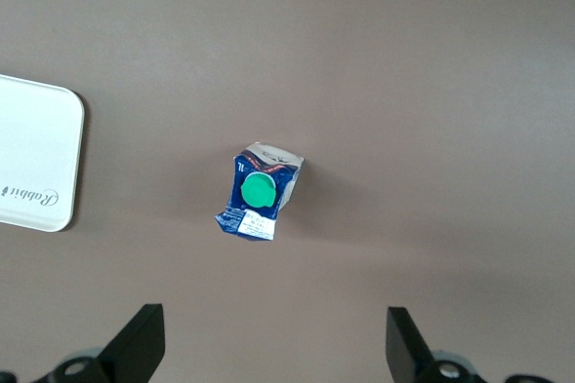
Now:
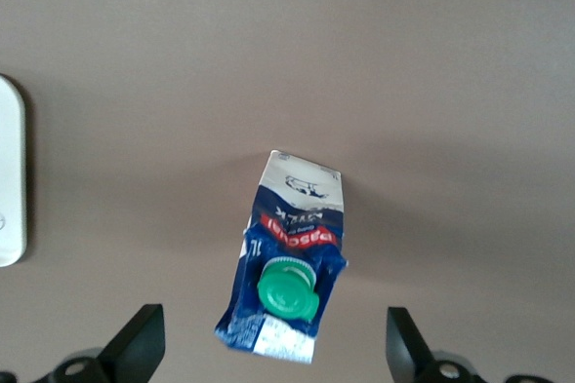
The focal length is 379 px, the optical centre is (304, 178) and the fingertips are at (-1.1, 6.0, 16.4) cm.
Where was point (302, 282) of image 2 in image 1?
[266, 182]
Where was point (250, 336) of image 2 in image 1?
[236, 223]
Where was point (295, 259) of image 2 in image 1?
[264, 173]
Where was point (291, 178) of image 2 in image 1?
[266, 153]
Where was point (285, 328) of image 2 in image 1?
[257, 217]
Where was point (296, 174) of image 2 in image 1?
[270, 152]
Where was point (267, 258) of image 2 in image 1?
[248, 173]
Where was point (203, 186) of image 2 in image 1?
[205, 168]
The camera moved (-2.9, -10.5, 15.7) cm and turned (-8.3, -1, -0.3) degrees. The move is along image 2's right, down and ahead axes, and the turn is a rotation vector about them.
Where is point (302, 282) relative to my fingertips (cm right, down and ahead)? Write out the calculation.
Same point in image 1: (266, 182)
Lens distortion: small
Corrected for the turn = (266, 182) rotated by (8.3, 1, 0.3) degrees = (272, 127)
Disparity in y = 127 − 282 = -155 px
Pixels from centre = 127 − 178 = -51 px
Depth = (focal length × move down − pixels from centre × move ahead) ÷ disparity = (379 × (-10.5) − (-51) × 15.7) ÷ (-155) = (-3979.5 − (-800.7)) ÷ (-155) = -3178.8 ÷ (-155) = 20.5 cm
Right of the camera = (x − centre x) × depth ÷ focal length = (302 − 304) × 20.5 ÷ 379 = -0.1 cm
Down from the camera = (y − centre y) × depth ÷ focal length = (282 − 178) × 20.5 ÷ 379 = 5.6 cm
Offset = (right, down, depth) − fingertips = (-0.1, 5.6, 20.5) − (-1.1, 6.0, 16.4) = (1.0, -0.4, 4.1) cm
Between the fingers? no
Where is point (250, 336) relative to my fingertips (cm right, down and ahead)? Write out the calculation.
Same point in image 1: (236, 223)
Lens distortion: small
Corrected for the turn = (236, 223) rotated by (8.3, 1, 0.3) degrees = (243, 167)
Disparity in y = 167 − 336 = -169 px
Pixels from centre = 167 − 178 = -11 px
Depth = (focal length × move down − pixels from centre × move ahead) ÷ disparity = (379 × (-10.5) − (-11) × 15.7) ÷ (-169) = (-3979.5 − (-172.7)) ÷ (-169) = -3806.8 ÷ (-169) = 22.5 cm
Right of the camera = (x − centre x) × depth ÷ focal length = (250 − 304) × 22.5 ÷ 379 = -3.2 cm
Down from the camera = (y − centre y) × depth ÷ focal length = (336 − 178) × 22.5 ÷ 379 = 9.4 cm
Offset = (right, down, depth) − fingertips = (-3.2, 9.4, 22.5) − (-1.1, 6.0, 16.4) = (-2.1, 3.4, 6.1) cm
Between the fingers? no
